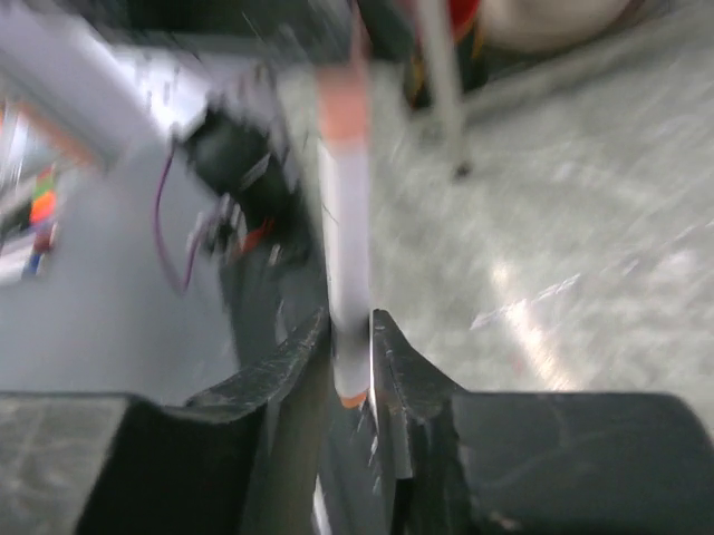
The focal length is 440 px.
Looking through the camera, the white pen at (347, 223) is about 4.9 inches away.
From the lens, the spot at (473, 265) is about 17.0 inches away.
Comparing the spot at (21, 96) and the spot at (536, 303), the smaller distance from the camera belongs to the spot at (536, 303).
